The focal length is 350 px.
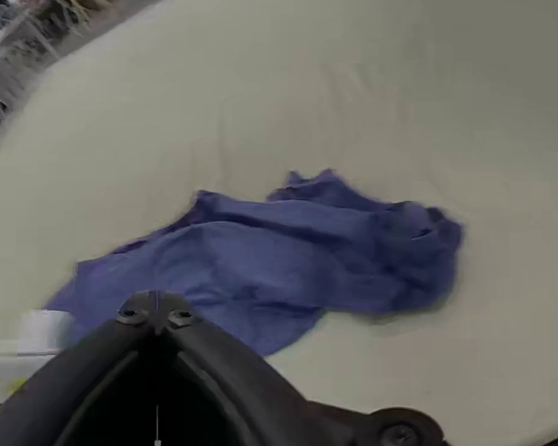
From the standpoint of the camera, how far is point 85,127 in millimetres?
775

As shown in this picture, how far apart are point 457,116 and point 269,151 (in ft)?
0.86

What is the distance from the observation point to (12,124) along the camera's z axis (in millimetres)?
1075

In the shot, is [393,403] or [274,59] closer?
[393,403]

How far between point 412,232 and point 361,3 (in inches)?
20.04

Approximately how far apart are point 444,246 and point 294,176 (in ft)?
0.68

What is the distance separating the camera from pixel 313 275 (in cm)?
36.2

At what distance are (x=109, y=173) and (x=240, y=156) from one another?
28.3 centimetres

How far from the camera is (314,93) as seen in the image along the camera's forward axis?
52.8cm

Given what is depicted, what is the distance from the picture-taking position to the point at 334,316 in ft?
1.15

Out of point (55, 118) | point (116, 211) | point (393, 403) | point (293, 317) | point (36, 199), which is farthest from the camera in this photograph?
point (55, 118)

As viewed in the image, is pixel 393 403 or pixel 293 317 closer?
pixel 393 403

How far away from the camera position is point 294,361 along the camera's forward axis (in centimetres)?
33.7

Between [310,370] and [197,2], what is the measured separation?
1117 millimetres

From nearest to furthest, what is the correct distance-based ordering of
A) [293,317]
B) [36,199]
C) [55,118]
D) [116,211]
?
1. [293,317]
2. [116,211]
3. [36,199]
4. [55,118]

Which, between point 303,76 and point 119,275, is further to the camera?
point 303,76

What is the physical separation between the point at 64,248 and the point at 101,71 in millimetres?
737

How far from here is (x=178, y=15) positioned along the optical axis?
97.7 cm

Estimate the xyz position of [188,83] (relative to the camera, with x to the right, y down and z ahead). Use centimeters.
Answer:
(-18.5, -29.8, 69.0)

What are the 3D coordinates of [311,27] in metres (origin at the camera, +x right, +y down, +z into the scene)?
(0.087, -0.376, 0.632)

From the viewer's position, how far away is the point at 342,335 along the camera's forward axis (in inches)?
13.23

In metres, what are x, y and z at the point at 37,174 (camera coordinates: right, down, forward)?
(-0.607, -0.104, 0.734)

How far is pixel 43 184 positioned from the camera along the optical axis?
689 mm
